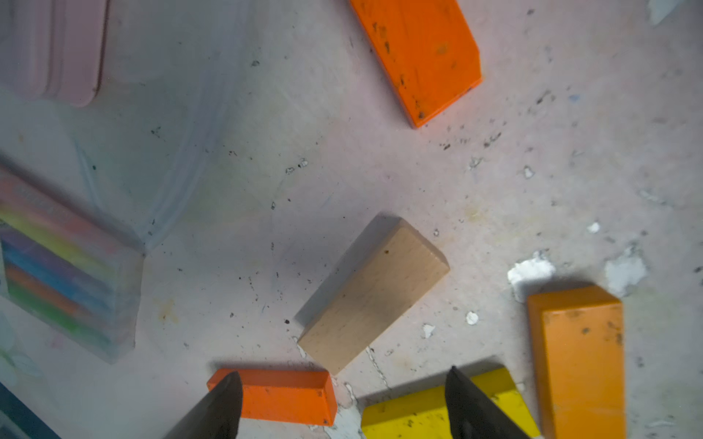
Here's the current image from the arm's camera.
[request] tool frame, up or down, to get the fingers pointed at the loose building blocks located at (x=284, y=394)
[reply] Down.
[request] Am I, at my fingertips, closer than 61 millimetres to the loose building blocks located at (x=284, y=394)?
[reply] Nope.
